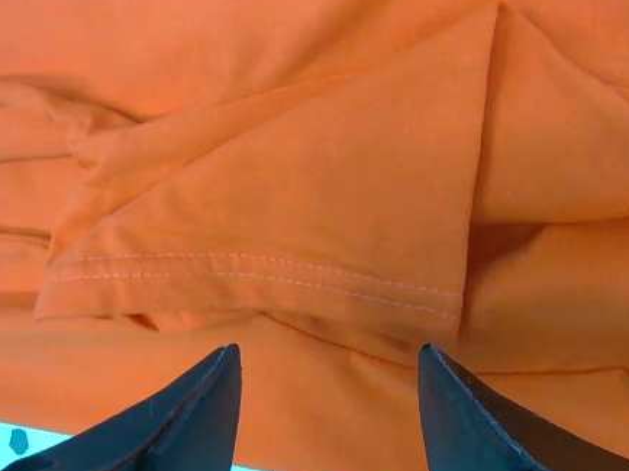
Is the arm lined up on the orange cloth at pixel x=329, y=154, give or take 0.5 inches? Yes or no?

No.

